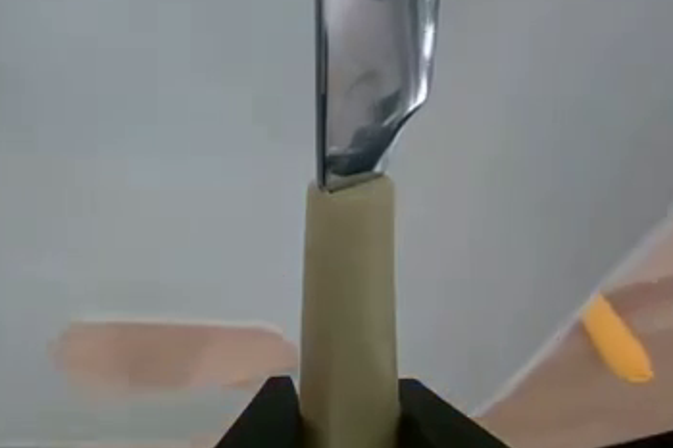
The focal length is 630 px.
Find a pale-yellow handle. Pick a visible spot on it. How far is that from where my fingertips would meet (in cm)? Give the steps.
Where the fingertips would meet: at (345, 402), depth ≈ 11.0 cm
Pale-yellow handle: at (348, 347), depth ≈ 8.7 cm
Ahead = object depth - fingertip depth = 8.7 - 11.0 = -2.3 cm
Right of the fingertips ≈ -0.2 cm
Down from the fingertips ≈ -1.2 cm
Distance = sqrt(ahead^2 + right^2 + down^2) = sqrt((-2.3)^2 + (-0.2)^2 + (-1.2)^2) = 2.6 cm
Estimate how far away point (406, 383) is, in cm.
10.2
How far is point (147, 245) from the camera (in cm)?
19.2
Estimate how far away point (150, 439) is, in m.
0.286
